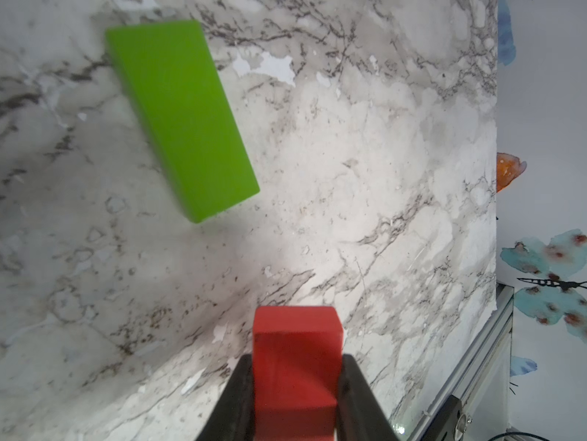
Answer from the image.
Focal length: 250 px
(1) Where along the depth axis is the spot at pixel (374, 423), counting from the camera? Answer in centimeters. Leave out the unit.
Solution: 6.1
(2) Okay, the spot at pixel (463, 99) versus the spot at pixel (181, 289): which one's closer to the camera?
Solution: spot at pixel (181, 289)
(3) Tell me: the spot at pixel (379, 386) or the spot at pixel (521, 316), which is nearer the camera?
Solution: spot at pixel (379, 386)
